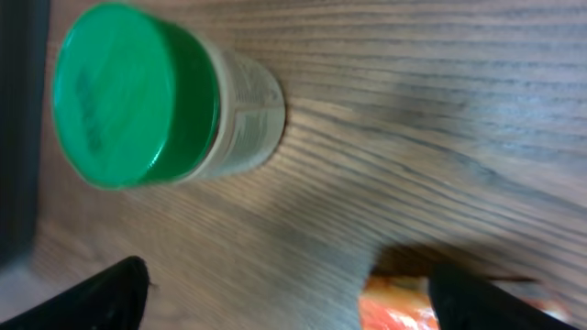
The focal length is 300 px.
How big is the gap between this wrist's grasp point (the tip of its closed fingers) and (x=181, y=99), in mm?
65

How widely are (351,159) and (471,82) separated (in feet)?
0.209

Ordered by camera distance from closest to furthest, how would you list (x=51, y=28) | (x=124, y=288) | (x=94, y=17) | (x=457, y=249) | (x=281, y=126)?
1. (x=124, y=288)
2. (x=94, y=17)
3. (x=457, y=249)
4. (x=281, y=126)
5. (x=51, y=28)

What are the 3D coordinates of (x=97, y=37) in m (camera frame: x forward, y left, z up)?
(0.104, 0.068, 0.045)

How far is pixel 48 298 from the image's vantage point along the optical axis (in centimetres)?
28.7

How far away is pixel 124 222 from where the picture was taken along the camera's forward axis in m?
0.233

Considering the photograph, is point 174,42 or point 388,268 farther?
point 388,268

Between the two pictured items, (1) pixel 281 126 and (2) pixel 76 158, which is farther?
(1) pixel 281 126

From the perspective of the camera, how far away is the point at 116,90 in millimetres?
101

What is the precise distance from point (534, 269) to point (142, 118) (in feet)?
0.546

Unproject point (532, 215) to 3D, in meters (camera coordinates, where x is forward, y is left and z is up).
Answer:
(0.125, -0.102, -0.022)

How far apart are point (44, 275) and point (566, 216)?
39.8 cm

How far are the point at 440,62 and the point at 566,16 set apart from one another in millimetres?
46

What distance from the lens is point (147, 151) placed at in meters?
0.098

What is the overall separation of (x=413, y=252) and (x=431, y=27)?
107 millimetres

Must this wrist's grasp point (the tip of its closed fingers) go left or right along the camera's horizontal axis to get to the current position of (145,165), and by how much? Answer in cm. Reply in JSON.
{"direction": "left", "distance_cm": 4.9}

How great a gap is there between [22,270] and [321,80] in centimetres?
36.0

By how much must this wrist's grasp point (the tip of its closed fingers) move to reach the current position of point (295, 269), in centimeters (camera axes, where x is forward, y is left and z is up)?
(7.8, -0.3, -2.6)

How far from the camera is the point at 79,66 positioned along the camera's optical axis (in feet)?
0.357

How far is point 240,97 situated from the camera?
0.394ft

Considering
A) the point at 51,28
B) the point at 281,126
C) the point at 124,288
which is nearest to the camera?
the point at 124,288

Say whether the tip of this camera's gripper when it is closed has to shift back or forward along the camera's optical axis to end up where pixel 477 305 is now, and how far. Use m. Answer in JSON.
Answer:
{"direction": "back", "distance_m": 0.023}

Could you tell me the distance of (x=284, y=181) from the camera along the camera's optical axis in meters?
0.172

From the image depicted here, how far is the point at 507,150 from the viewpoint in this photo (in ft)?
0.417

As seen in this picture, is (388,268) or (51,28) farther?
(51,28)

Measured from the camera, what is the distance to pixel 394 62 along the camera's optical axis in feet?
0.472

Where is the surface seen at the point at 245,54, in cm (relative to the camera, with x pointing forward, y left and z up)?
(17.8, 2.7, 6.5)
